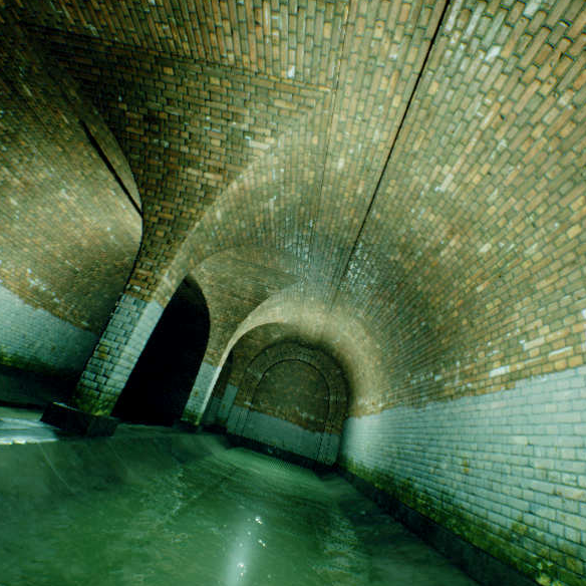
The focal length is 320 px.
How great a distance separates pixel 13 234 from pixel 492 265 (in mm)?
9540

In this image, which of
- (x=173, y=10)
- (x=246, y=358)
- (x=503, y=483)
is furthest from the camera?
(x=246, y=358)

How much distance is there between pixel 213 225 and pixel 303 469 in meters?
11.0

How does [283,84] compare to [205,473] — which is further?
[205,473]

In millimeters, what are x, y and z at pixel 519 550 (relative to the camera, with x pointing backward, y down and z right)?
(-2816, 2247, 1975)

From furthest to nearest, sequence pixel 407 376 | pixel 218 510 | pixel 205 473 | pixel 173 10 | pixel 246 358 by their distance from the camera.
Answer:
pixel 246 358 > pixel 407 376 > pixel 205 473 > pixel 218 510 > pixel 173 10

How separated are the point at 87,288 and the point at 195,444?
6.13 m

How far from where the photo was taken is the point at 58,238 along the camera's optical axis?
27.0ft

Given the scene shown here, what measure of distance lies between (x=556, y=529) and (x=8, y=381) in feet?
35.1

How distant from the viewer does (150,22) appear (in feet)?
11.9

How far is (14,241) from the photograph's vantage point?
24.4 feet

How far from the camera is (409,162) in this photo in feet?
13.9

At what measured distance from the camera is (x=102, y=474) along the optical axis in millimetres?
3416

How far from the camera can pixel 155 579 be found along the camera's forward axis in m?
2.32

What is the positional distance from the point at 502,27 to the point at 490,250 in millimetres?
2218

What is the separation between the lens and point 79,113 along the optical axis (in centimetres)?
527

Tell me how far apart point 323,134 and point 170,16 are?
2.14m

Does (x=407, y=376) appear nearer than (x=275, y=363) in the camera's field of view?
Yes

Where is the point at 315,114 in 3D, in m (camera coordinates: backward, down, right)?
(-4.03, -2.24, 0.28)

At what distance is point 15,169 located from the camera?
641cm

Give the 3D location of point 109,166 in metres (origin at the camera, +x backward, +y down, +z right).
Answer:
(-6.26, -2.48, -3.58)

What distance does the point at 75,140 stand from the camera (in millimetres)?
5757
